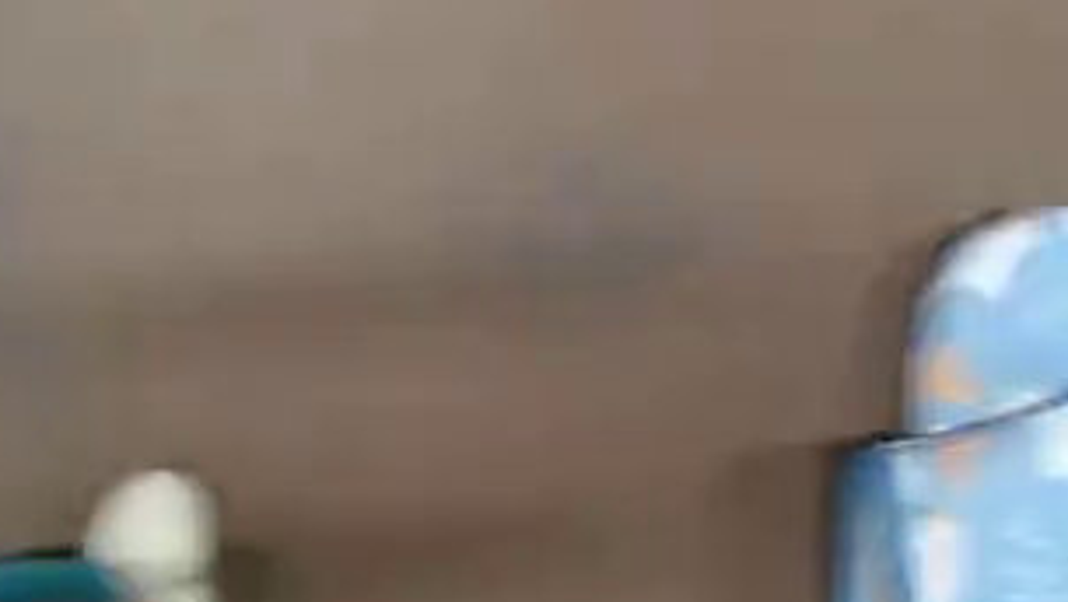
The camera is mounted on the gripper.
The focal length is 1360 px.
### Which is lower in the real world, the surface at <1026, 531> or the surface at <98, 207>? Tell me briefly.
It's the surface at <98, 207>.

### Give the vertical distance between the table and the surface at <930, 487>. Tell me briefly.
Its height is 36 millimetres.

